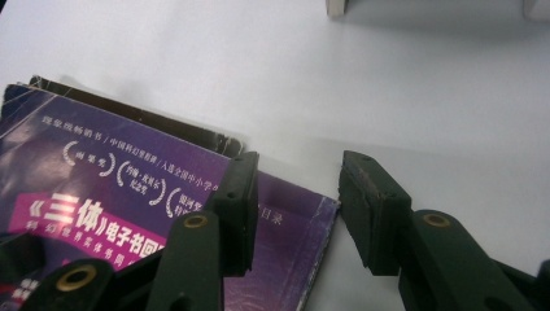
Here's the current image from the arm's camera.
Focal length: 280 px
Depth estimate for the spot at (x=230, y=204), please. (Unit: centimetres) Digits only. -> 7.0
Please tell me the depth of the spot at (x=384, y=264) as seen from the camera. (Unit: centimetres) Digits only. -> 7.1
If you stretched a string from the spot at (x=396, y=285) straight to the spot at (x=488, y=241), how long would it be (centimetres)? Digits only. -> 3.3
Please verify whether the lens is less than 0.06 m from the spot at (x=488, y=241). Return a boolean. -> false
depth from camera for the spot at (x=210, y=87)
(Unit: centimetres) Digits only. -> 15.9
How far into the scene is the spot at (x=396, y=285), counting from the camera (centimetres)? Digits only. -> 9.7
